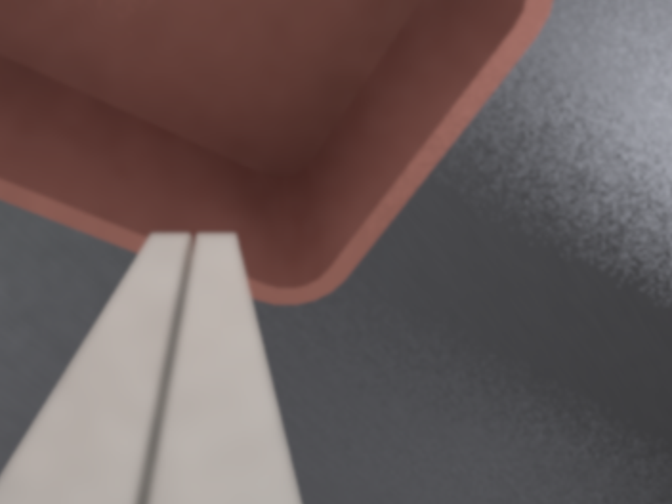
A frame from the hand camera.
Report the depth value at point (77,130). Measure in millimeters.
152 mm

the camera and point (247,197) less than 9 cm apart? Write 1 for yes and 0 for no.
0

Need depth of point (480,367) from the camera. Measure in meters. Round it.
0.25 m

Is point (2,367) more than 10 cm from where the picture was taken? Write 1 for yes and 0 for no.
1

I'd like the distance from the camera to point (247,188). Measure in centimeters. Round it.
18 cm

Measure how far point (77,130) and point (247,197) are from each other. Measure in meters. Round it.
0.05 m

